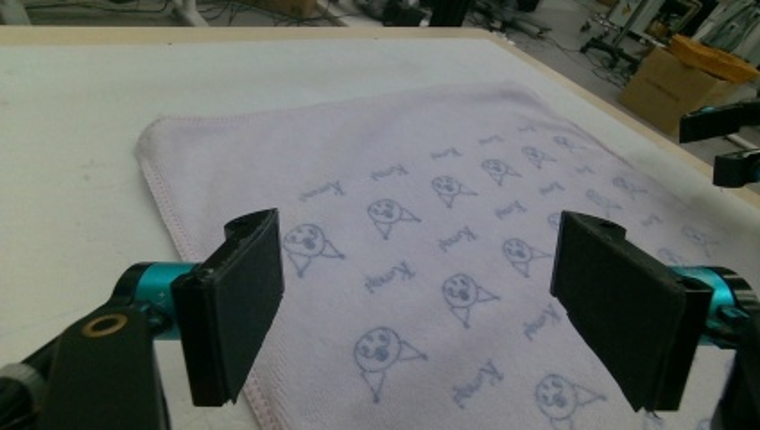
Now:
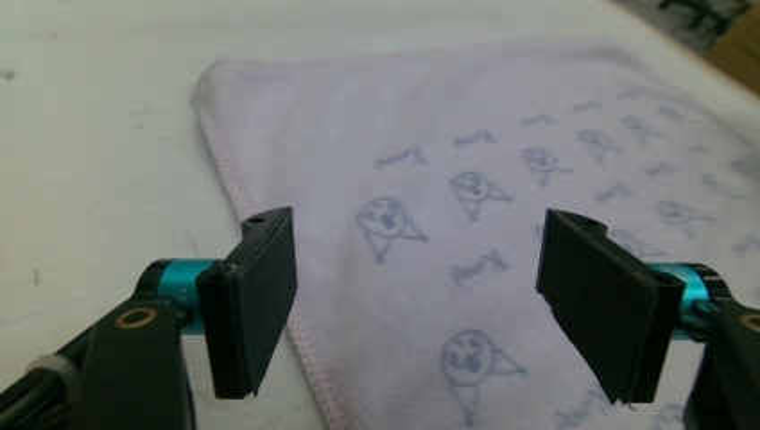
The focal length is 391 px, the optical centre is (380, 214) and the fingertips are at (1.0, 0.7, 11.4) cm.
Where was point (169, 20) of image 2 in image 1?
[113, 85]
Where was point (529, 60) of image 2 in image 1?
[441, 103]
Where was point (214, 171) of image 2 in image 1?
[154, 211]
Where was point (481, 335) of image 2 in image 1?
[389, 331]
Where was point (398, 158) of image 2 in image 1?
[320, 191]
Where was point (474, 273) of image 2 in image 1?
[384, 281]
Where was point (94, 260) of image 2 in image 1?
[42, 293]
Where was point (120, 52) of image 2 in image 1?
[67, 115]
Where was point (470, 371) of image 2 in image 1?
[379, 360]
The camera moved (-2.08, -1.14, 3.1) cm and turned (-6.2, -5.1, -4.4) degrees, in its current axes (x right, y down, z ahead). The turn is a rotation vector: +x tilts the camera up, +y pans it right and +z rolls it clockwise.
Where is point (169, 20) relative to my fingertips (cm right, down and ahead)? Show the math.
Same point in image 1: (113, 85)
Lens distortion: small
Without the rotation = (113, 85) rotated by (6.2, 5.1, 4.4) degrees = (163, 26)
Shift in x = 163 - 169 = -6 px, too small to triangulate
Estimated depth ≈ 21.0 cm
Right of the camera ≈ -11.5 cm
Down from the camera ≈ -10.6 cm
From the fingertips = (right, down, depth) - fingertips = (-11.5, -10.6, 21.0) - (1.0, 0.7, 11.4) = (-12.5, -11.3, 9.6) cm
Would closing now pinch that exact spot? no
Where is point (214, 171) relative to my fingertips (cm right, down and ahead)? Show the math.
Same point in image 1: (154, 211)
Lens distortion: small
Without the rotation = (154, 211) rotated by (6.2, 5.1, 4.4) degrees = (199, 154)
Shift in y = 154 - 171 = -17 px
Pixels from centre = 154 - 214 = -60 px
Depth = (focal length * move down - pixels from centre * move ahead) / shift = (391 * (-1.14) - (-60) * 3.1) / (-17) = (-445.74 - (-186)) / (-17) = -259.74 / (-17) = 15.3 cm
Right of the camera = (x - centre x) * depth / focal length = (214 - 380) * 15.3 / 391 = -6.5 cm
Down from the camera = (y - centre y) * depth / focal length = (171 - 214) * 15.3 / 391 = -1.7 cm
From the fingertips = (right, down, depth) - fingertips = (-6.5, -1.7, 15.3) - (1.0, 0.7, 11.4) = (-7.5, -2.4, 3.9) cm
Would closing now pinch that exact spot? no
